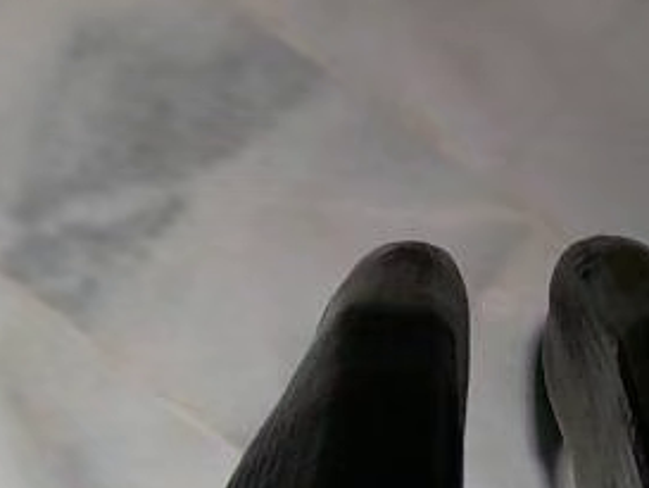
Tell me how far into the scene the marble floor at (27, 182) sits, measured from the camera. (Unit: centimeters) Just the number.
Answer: 72.0
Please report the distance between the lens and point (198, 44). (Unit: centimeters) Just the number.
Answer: 70.4
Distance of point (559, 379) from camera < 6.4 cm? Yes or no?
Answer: No
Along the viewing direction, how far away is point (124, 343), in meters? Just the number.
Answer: 0.702
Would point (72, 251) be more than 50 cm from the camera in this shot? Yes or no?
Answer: Yes
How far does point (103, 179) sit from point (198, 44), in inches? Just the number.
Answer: 4.6
